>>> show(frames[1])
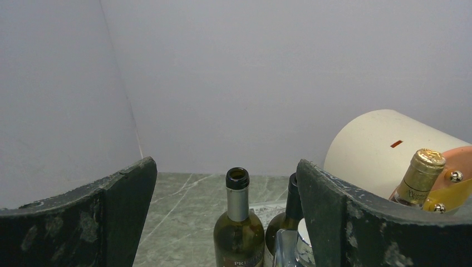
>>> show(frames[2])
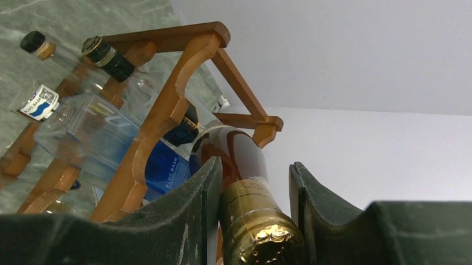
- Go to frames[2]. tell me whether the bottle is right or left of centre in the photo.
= left
